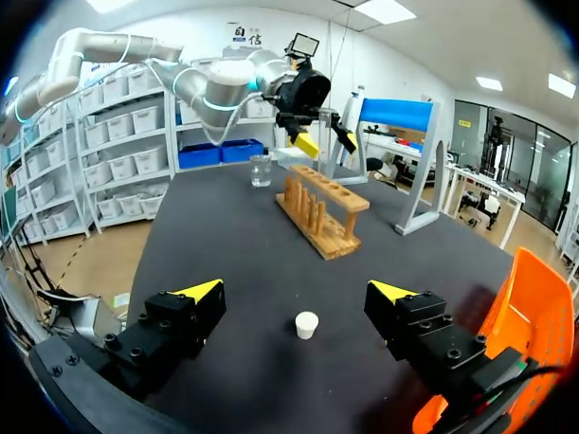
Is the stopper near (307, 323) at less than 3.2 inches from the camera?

No.

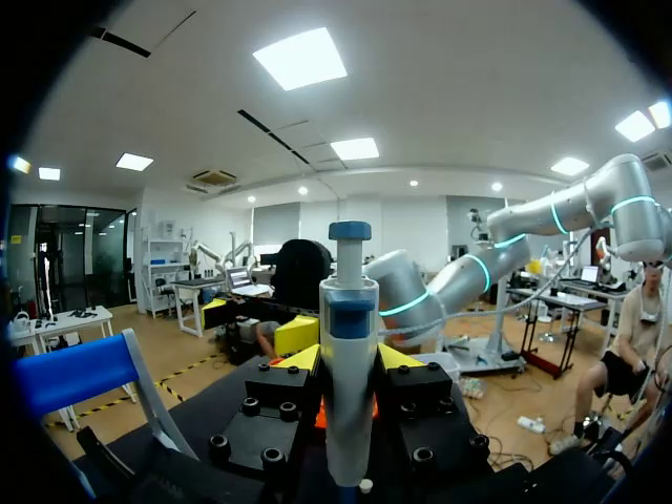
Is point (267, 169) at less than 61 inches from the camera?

No.

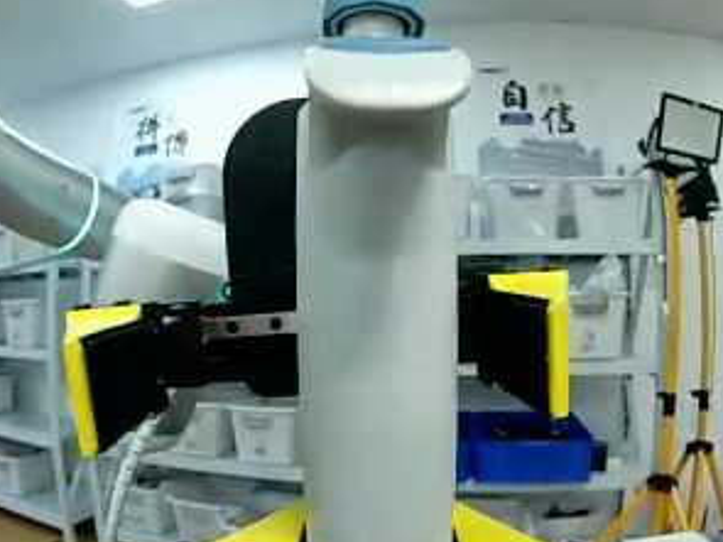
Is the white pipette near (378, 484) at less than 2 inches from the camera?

No.

